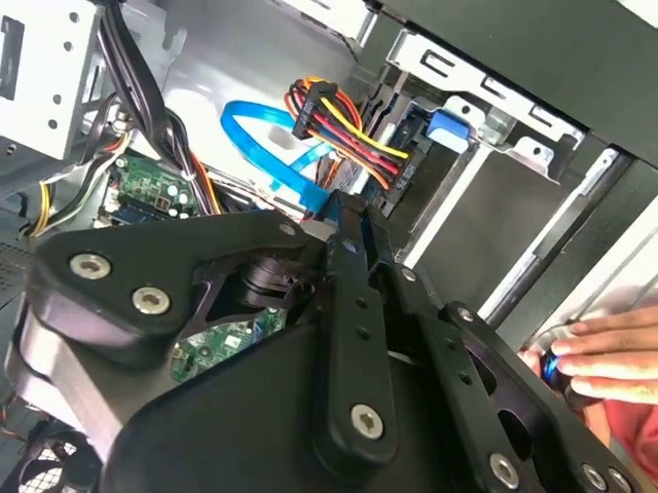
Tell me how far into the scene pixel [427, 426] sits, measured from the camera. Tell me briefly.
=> About 0.075 m from the camera.
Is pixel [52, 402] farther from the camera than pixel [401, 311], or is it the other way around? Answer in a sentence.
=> Pixel [401, 311] is further away.
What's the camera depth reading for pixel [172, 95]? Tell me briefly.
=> 0.306 m or so.
